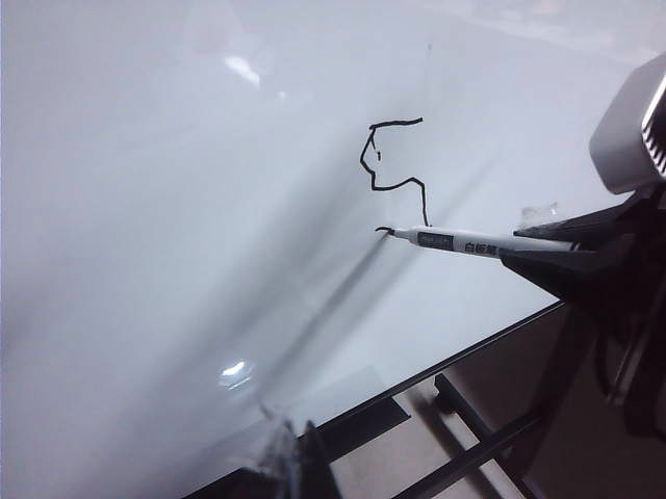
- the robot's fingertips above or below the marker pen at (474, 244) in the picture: below
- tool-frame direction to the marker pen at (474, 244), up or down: down
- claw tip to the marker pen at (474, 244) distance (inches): 8.9
